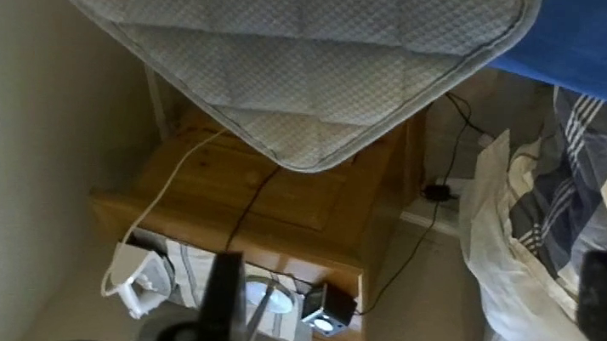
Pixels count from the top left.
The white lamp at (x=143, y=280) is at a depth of 147.1 cm.
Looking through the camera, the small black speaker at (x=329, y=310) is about 127.3 cm away.
